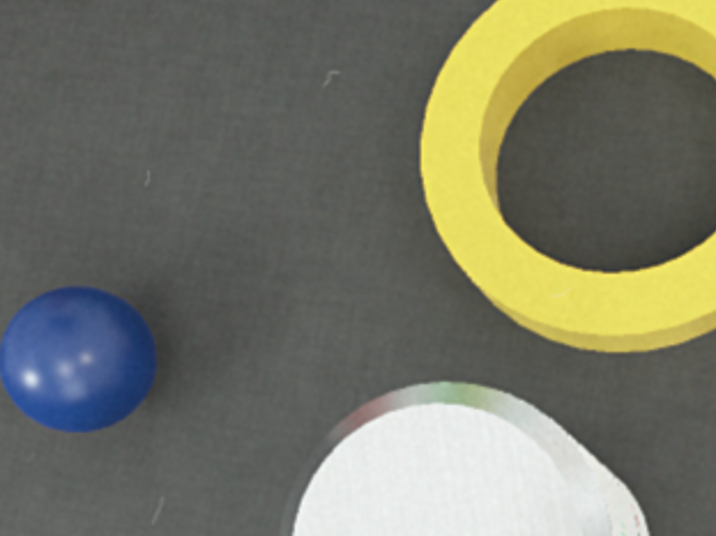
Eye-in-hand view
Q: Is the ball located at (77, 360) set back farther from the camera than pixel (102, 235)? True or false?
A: False
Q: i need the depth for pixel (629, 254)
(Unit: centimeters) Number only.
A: 28.5
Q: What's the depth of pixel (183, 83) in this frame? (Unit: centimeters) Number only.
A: 34.8
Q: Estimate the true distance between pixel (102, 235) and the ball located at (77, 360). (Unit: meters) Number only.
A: 0.066
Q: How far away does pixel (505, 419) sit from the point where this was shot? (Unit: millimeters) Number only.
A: 149
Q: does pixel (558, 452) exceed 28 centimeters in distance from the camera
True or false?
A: False
